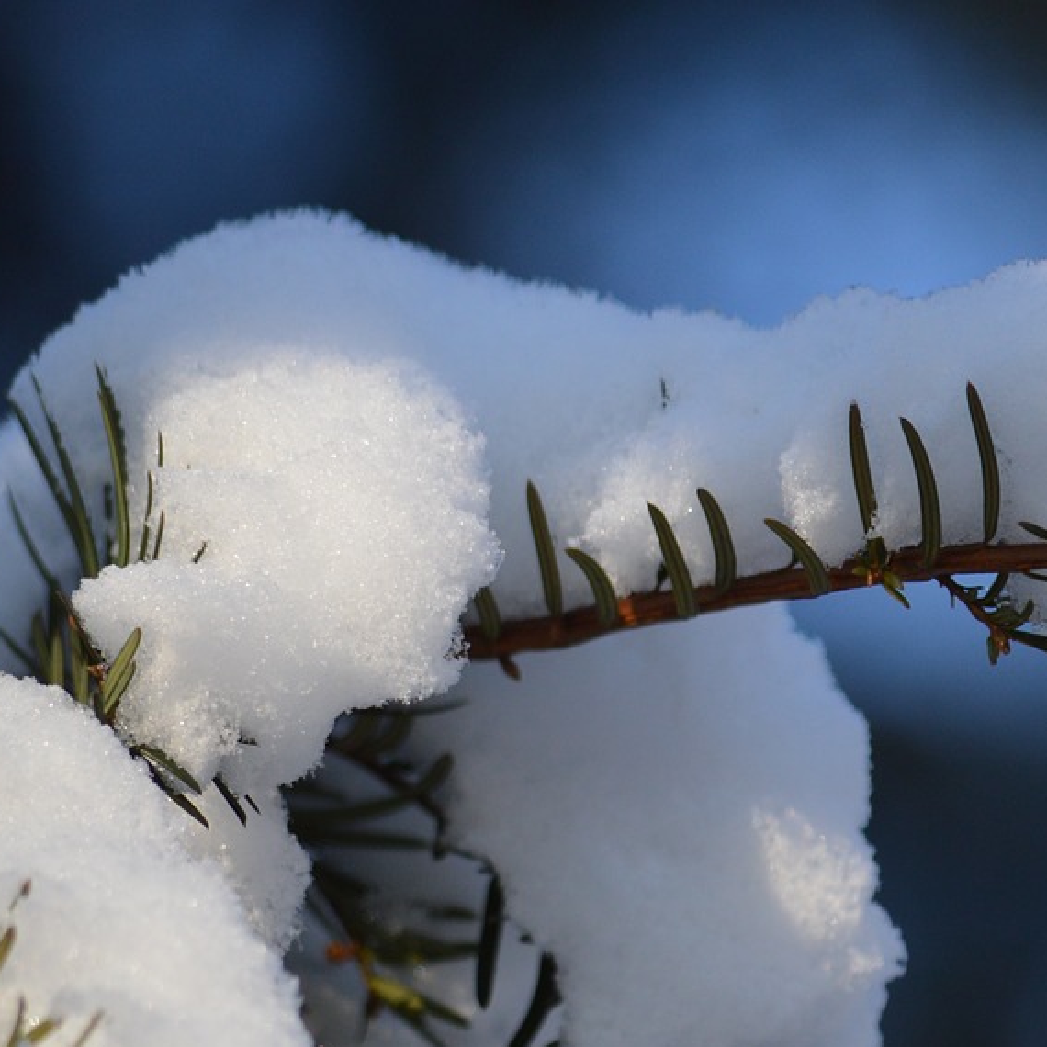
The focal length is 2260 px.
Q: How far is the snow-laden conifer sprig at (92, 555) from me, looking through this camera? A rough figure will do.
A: around 35 cm
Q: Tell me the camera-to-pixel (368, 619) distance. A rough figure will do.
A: around 32 cm
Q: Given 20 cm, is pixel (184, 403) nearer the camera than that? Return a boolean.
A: false
